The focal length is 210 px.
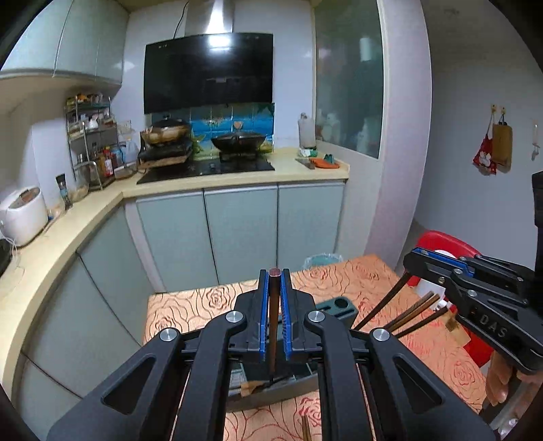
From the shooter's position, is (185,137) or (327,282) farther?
(185,137)

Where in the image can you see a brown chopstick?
(272, 326)

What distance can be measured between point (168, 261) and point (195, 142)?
82.0cm

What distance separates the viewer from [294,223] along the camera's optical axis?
1.143m

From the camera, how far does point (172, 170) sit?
108.2 cm

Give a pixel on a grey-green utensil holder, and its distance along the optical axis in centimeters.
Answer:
(335, 306), 24.6 centimeters

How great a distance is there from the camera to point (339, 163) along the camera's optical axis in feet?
3.708

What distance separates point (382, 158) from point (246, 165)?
708mm

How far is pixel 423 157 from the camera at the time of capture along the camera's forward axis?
2.629 ft

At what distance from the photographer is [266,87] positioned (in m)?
1.153

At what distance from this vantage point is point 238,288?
18.98 inches

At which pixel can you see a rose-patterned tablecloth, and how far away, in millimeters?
[343,282], 499 millimeters

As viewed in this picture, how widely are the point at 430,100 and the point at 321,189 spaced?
779mm

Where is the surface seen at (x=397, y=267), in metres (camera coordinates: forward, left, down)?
(1.208, -0.852, 0.312)

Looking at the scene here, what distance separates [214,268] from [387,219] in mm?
983

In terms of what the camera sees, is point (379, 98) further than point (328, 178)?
No

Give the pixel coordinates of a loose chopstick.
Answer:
(306, 428)

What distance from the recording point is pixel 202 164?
3.833 feet

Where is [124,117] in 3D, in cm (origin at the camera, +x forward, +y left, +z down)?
(108.7, 104.9, -74.0)

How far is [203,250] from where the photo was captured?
3.618 feet

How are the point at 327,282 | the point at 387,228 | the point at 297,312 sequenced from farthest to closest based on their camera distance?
the point at 387,228
the point at 327,282
the point at 297,312
